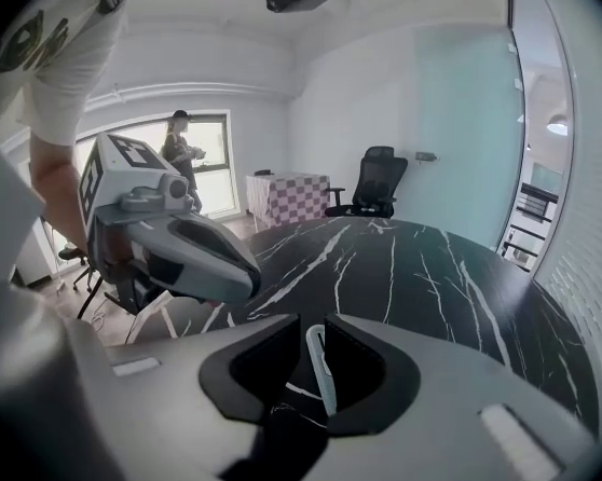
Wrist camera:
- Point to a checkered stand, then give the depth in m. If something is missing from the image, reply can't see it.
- (289, 194), 1.41 m
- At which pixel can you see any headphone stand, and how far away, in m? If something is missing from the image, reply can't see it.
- can't see it
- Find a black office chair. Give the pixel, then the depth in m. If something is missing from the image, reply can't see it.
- (380, 178), 1.48 m
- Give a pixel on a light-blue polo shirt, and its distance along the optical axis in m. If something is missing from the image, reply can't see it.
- can't see it
